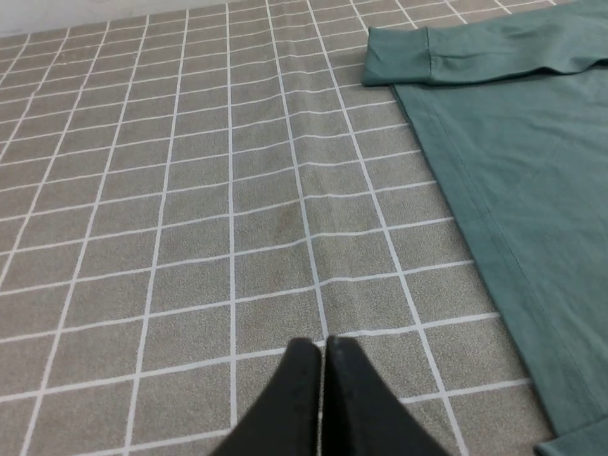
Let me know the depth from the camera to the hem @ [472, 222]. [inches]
13.4 inches.
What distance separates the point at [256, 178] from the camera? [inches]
16.0 inches.
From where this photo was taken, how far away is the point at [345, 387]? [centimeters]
9.2 centimeters.
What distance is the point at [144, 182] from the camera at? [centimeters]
42.1 centimeters.
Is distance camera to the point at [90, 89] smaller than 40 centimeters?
Nope.
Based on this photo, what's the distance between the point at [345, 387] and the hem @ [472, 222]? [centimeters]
26.6 centimeters.
